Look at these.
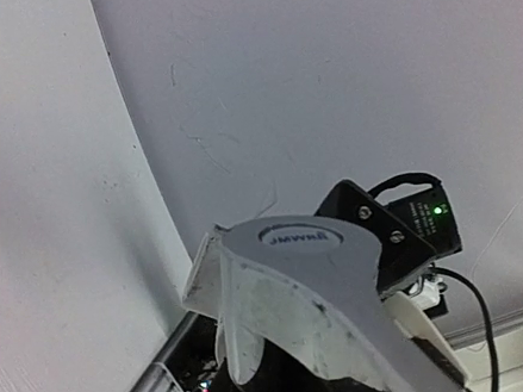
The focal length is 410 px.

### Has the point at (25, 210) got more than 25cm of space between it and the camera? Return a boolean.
true

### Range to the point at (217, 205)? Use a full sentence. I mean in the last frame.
Along the camera's viewing axis, the point at (217, 205) is 85cm out.

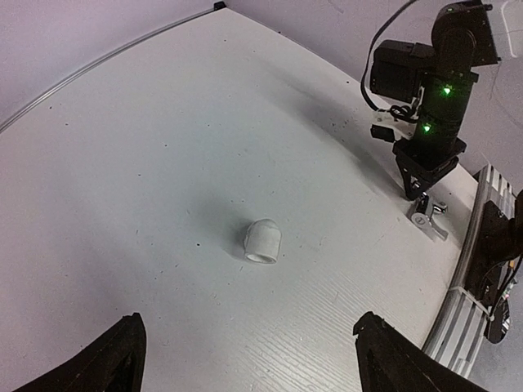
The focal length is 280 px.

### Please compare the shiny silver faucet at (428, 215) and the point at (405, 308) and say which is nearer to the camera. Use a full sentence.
Checking the shiny silver faucet at (428, 215) against the point at (405, 308), the one with less depth is the point at (405, 308).

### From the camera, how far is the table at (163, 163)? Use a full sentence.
The camera sees the table at (163, 163) at a depth of 36cm.

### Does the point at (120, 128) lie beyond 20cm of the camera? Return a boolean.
true

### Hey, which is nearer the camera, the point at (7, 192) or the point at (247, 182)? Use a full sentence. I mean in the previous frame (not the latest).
Between the point at (7, 192) and the point at (247, 182), the lens is nearest to the point at (7, 192).

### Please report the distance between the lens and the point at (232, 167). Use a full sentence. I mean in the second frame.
The camera sees the point at (232, 167) at a depth of 37cm.

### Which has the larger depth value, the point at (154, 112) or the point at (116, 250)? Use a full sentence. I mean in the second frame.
Of the point at (154, 112) and the point at (116, 250), the one sitting further away is the point at (154, 112).

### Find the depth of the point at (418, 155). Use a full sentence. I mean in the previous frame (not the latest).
Along the camera's viewing axis, the point at (418, 155) is 72cm out.

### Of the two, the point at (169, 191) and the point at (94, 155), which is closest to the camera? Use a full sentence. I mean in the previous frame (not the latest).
Out of the point at (169, 191) and the point at (94, 155), closest to the camera is the point at (94, 155).

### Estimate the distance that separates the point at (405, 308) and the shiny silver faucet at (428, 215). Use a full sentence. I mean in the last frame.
The Euclidean distance from the point at (405, 308) to the shiny silver faucet at (428, 215) measures 14cm.

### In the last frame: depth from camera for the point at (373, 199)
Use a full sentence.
Along the camera's viewing axis, the point at (373, 199) is 38cm out.

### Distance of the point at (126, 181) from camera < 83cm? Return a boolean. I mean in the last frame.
true

